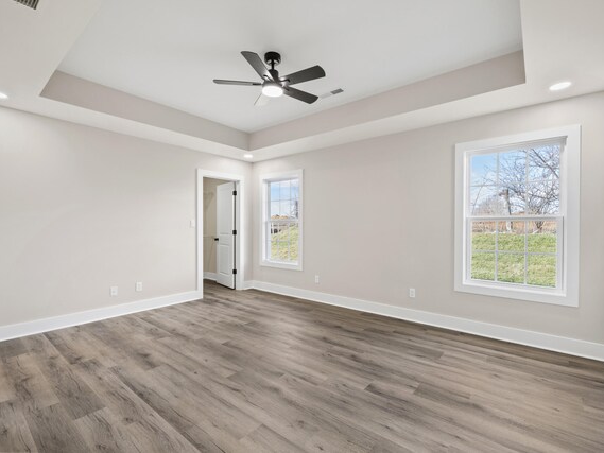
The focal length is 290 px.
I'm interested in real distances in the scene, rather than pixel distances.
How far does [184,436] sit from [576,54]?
12.7 feet

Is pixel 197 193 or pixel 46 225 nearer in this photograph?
pixel 46 225

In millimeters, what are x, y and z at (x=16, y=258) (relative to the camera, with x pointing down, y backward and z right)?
(367, -3428, -3296)

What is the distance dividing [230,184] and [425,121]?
3.83 meters

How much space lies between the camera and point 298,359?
9.38ft

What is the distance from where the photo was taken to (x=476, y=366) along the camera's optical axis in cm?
269

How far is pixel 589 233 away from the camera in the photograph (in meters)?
2.86

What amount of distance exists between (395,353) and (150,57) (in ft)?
12.7

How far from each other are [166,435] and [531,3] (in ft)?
11.2

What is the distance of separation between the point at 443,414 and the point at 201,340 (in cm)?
250

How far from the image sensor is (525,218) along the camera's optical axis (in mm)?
3227

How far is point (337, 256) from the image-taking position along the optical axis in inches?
189

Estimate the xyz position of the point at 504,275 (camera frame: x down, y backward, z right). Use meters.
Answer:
(0.57, -3.43, 2.38)

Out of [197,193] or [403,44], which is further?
[197,193]

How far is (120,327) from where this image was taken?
376cm

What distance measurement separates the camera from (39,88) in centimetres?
293

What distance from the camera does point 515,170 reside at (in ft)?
11.0

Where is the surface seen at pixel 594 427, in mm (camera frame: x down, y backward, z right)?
(1296, -1883, 1893)

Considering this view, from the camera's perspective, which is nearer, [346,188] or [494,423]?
[494,423]

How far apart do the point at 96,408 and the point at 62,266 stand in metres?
2.43

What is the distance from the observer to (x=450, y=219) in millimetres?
3686

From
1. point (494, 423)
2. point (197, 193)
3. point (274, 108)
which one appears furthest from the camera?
point (197, 193)

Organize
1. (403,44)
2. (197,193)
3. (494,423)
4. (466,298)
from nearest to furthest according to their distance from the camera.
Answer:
1. (494,423)
2. (403,44)
3. (466,298)
4. (197,193)
